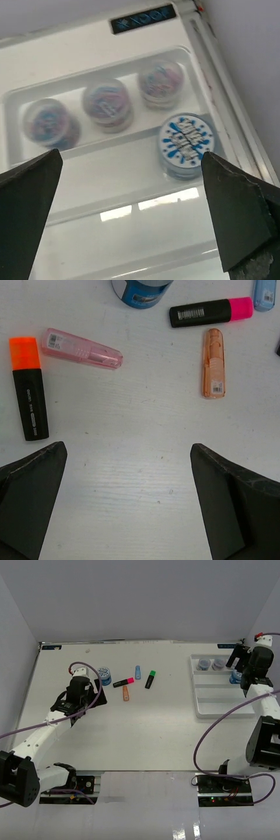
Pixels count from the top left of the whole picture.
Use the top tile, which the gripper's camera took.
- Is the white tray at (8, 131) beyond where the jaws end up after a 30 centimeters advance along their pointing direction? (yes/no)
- no
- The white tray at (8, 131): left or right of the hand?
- left
